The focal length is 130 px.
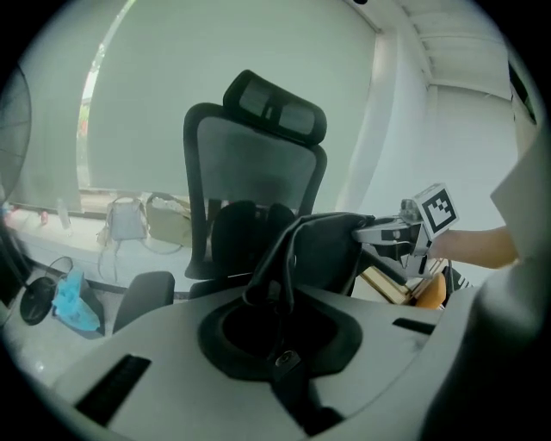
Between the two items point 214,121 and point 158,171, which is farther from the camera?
point 158,171

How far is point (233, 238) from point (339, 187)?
3.153ft

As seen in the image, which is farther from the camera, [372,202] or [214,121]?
[372,202]

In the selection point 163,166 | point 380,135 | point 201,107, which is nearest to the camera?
point 201,107

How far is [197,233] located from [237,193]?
176mm

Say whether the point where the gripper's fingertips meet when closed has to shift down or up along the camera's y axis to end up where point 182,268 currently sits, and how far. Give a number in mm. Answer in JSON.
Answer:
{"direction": "down", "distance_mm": 214}

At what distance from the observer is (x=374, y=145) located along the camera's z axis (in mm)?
781

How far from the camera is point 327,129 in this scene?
74.2 centimetres

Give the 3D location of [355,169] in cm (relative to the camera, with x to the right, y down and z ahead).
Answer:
(66.4, -41.0, 94.9)

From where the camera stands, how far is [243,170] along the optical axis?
0.405 metres

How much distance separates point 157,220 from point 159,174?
235mm

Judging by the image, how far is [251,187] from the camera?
0.432m

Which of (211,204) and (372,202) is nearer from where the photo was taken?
(211,204)

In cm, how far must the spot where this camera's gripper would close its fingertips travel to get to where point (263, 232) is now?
36.5

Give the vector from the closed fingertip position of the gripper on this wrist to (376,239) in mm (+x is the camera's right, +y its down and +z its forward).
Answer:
(163, -18, 77)

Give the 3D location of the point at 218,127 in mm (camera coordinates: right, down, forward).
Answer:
(-168, -266, 320)

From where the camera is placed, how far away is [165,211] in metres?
0.527

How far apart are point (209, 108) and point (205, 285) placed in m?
0.587

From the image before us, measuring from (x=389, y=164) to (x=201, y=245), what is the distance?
122.0 centimetres

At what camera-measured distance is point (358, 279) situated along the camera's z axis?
4.374 ft

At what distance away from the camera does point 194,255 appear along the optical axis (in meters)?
0.359

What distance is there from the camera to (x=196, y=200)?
13.13 inches

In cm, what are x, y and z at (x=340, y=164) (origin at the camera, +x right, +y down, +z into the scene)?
(50.9, -41.8, 91.5)

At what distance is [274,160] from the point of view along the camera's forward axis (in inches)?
17.49

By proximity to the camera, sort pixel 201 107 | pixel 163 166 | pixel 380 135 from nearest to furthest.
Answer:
pixel 201 107 → pixel 163 166 → pixel 380 135

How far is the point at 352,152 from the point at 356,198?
37.9 centimetres

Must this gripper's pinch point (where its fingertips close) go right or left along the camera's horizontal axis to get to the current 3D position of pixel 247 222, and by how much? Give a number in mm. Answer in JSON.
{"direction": "left", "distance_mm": 101}
